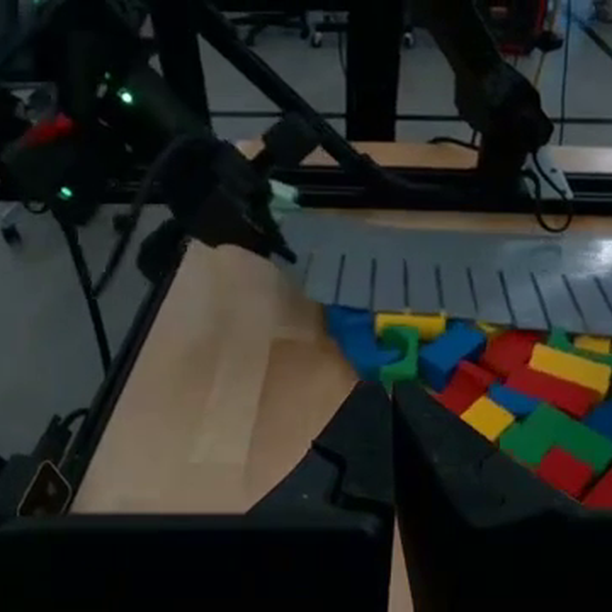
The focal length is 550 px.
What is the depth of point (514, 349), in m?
0.471
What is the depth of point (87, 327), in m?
1.564
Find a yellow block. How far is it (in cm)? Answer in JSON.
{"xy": [555, 362], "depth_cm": 44.6}
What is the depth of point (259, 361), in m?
0.485
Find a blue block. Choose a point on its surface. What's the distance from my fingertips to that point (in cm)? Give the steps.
Where the fingertips would meet: at (381, 402), depth ≈ 10.9 cm
Blue block: at (521, 405), depth ≈ 41.0 cm
Forward = object depth - fingertip depth = 41.0 - 10.9 = 30.1 cm
Right of the fingertips ≈ 13.4 cm
Down from the fingertips ≈ 5.4 cm
Distance = sqrt(forward^2 + right^2 + down^2) = sqrt(30.1^2 + 13.4^2 + 5.4^2) = 33.4 cm
